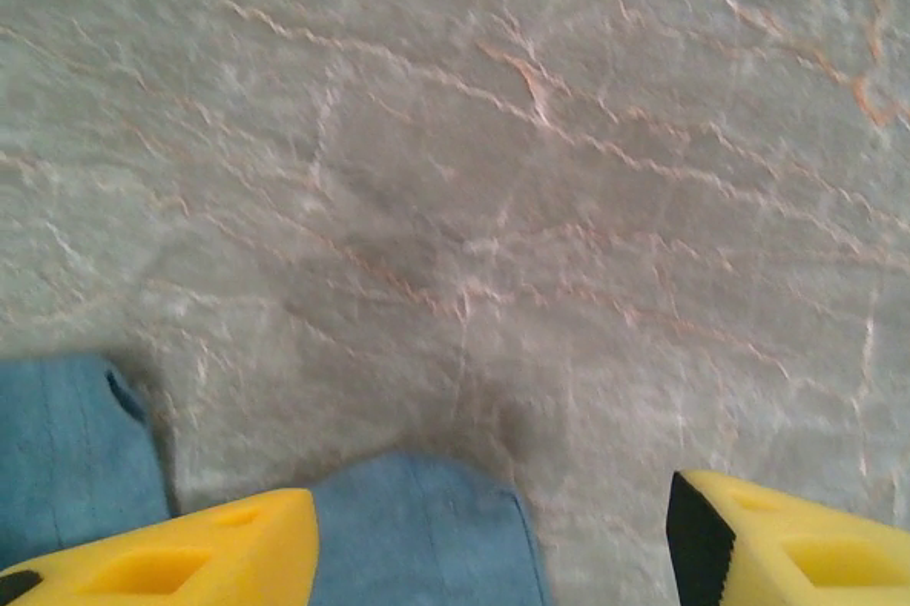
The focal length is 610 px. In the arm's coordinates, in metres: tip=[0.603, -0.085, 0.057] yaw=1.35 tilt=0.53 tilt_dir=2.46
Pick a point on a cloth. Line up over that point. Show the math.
Cloth: pixel (431, 563)
Going straight down, the gripper lands at: (450, 448)
Error right in the picture ≈ -0.004 m
Error up in the picture ≈ -0.024 m
Picture right, in the arm's axes = (cos(yaw), sin(yaw)) = (cos(1.35), sin(1.35)) = (0.219, 0.976)
Picture up, in the arm's axes = (-sin(yaw), cos(yaw)) = (-0.976, 0.219)
Move = error right × picture right + error up × picture up = -0.004 × (0.219, 0.976) + (-0.024) × (-0.976, 0.219) = (0.023, -0.009) m
Goal = tip + move = (0.603, -0.085) + (0.023, -0.009) = (0.626, -0.094) m
Distance to move = √(0.023² + (-0.009)²) = 0.025 m
Lined up before the move (within 0.02 m)? 0.025 ≥ 0.02, so no
